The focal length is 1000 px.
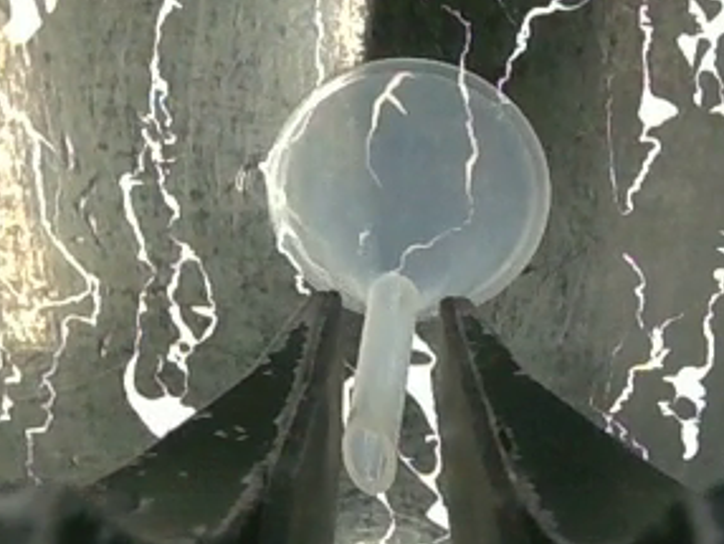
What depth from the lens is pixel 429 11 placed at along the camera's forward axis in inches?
8.19

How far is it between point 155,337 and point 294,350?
138mm

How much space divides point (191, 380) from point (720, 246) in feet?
0.435

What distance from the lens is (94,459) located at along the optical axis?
26.8 centimetres

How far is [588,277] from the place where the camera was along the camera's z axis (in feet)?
0.759

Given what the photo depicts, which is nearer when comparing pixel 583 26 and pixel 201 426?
pixel 201 426

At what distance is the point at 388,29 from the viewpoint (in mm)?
210

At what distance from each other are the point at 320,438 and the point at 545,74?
0.459 feet

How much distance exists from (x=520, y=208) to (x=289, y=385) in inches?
4.99

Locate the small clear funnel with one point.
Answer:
[408,170]

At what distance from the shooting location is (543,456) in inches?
3.38

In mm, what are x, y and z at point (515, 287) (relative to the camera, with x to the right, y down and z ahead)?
(36, 3, 235)

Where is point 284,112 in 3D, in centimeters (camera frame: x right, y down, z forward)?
(-1.7, -3.6, 22.1)

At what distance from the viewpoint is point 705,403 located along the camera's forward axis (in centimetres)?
24.3

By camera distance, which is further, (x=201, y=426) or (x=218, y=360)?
(x=218, y=360)

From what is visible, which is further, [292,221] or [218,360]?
[218,360]

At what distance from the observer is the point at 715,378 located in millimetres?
240

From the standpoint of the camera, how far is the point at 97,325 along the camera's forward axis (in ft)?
0.820
